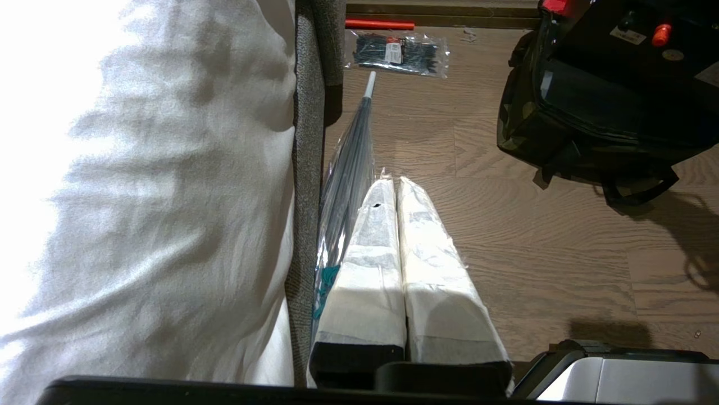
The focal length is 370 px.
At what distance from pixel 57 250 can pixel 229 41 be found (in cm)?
14.7

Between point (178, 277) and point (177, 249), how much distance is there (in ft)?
0.044

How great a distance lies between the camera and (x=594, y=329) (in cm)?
64.4

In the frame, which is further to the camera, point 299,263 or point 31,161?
point 299,263

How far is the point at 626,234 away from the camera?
689 millimetres

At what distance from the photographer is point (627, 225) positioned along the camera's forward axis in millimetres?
694

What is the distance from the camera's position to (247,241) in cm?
22.7

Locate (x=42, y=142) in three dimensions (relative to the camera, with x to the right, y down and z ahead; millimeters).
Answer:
(-111, -22, 124)

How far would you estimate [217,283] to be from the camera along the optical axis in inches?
7.70

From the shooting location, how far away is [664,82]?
0.592 meters

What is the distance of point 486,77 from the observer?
793mm

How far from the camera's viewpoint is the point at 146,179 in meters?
0.150

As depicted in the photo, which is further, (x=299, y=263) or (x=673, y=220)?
(x=673, y=220)

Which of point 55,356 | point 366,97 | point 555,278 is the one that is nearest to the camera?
point 55,356

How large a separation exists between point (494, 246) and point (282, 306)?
1.644 feet

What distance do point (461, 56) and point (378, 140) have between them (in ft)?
0.911

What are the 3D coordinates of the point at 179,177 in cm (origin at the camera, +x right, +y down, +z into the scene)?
(-8.4, -1.4, 16.7)

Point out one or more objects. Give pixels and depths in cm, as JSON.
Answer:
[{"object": "bed", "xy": [140, 197], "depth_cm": 14.7}]
